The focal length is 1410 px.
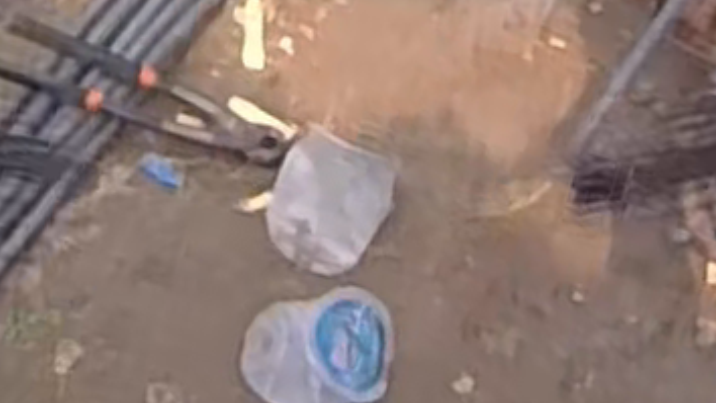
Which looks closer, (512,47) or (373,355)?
(373,355)

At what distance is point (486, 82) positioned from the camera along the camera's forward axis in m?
1.063

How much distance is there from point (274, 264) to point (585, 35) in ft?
1.005

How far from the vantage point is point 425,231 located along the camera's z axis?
99.4 centimetres

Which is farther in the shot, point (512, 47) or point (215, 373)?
point (512, 47)

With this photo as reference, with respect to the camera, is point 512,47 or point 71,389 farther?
point 512,47

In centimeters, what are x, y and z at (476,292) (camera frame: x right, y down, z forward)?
(8.2, 6.3, 96.7)

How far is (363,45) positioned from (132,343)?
29.7cm

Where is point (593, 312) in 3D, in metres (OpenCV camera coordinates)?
(0.161, 0.076, 0.957)

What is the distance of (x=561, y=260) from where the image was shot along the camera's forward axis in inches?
38.58

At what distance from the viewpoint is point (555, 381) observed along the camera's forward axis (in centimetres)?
92.7

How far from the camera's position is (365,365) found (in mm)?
913

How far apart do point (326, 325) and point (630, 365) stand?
0.206 meters

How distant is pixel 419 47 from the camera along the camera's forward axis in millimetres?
1083

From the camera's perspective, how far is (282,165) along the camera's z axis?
3.255 ft

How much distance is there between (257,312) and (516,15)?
1.055 feet

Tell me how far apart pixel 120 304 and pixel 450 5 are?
1.156 ft

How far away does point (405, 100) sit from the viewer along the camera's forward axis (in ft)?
3.475

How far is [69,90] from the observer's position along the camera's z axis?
39.76 inches

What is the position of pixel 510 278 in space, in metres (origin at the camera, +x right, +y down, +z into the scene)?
(0.106, 0.053, 0.973)

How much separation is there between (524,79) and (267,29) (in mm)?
199
